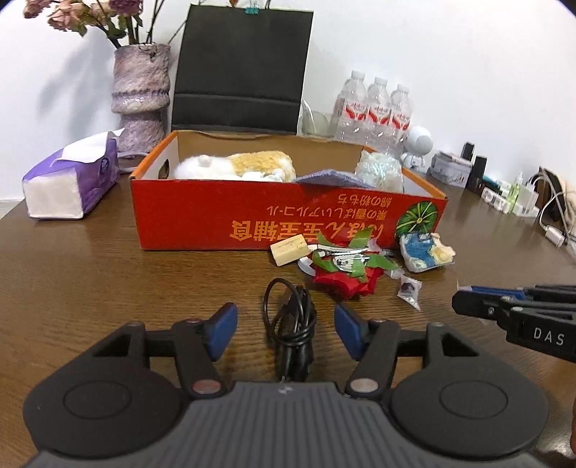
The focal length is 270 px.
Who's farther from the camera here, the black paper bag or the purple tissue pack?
the black paper bag

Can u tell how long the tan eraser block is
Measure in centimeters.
3.2 cm

